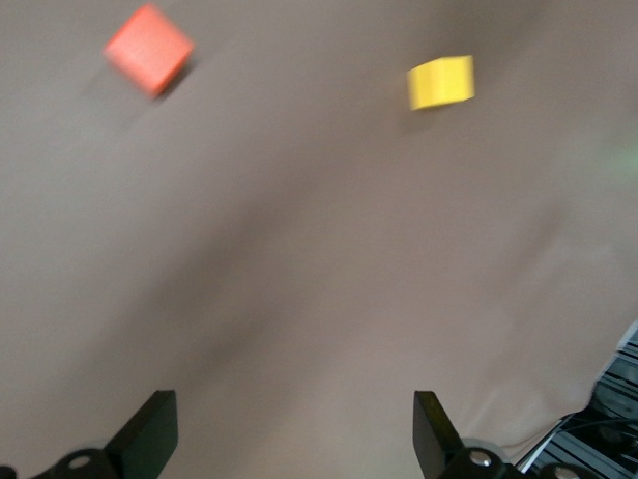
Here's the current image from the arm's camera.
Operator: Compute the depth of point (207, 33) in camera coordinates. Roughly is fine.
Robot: 42 cm.
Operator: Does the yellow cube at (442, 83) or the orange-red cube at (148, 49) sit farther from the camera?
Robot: The yellow cube.
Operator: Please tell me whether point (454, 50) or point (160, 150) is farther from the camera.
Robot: Point (454, 50).
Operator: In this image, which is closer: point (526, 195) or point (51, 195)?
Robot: Point (51, 195).
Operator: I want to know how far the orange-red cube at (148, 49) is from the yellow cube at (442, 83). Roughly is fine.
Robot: 33 cm.
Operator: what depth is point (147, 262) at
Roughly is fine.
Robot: 42 cm.
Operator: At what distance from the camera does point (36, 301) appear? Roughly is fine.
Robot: 38 cm.
